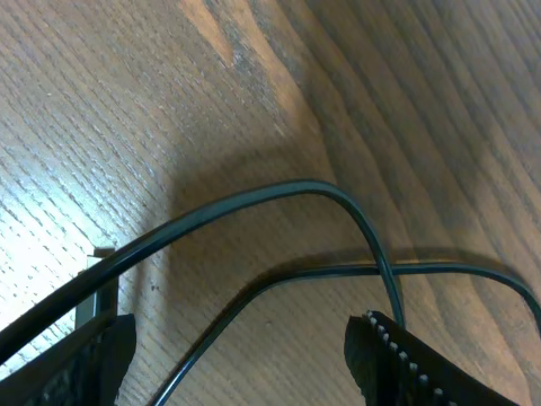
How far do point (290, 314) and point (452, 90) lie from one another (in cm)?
10.8

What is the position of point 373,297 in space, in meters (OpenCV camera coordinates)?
(0.041, 0.038, 0.150)

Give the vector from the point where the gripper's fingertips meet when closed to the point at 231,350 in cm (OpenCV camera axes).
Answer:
(-0.7, 2.2, 4.4)

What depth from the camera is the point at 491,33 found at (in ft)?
0.492

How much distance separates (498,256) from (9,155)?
0.633 feet

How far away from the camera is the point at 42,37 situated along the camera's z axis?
0.113 metres

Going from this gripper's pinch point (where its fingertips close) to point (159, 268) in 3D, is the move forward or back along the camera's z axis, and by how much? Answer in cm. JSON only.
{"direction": "forward", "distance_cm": 3.4}

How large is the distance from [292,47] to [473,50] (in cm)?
7.4

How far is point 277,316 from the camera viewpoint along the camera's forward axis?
5.59 inches

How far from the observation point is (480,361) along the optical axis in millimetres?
166

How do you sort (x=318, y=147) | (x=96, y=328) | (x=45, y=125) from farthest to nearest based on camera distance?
(x=318, y=147), (x=45, y=125), (x=96, y=328)

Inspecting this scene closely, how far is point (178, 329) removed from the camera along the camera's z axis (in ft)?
0.438

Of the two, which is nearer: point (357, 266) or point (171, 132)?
point (171, 132)

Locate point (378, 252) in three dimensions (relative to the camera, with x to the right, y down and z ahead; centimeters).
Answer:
(4.2, 1.9, 14.7)

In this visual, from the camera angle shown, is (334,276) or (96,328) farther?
(334,276)

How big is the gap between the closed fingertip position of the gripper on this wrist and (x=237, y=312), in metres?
0.044

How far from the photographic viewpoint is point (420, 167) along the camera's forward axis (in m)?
0.149

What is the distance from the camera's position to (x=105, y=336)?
0.082m

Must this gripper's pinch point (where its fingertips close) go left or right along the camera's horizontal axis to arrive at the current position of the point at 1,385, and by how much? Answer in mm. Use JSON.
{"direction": "left", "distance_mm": 36}

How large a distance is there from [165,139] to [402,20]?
0.325 feet

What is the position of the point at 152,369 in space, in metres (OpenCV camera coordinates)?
(-0.044, 0.062, 0.133)

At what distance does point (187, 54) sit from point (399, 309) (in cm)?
12.7

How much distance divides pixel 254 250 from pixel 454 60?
0.353ft

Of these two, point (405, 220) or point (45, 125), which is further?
point (405, 220)

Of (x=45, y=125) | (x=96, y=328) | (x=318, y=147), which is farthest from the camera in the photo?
(x=318, y=147)

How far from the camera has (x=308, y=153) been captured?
0.452ft

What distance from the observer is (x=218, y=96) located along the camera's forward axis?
0.128 metres
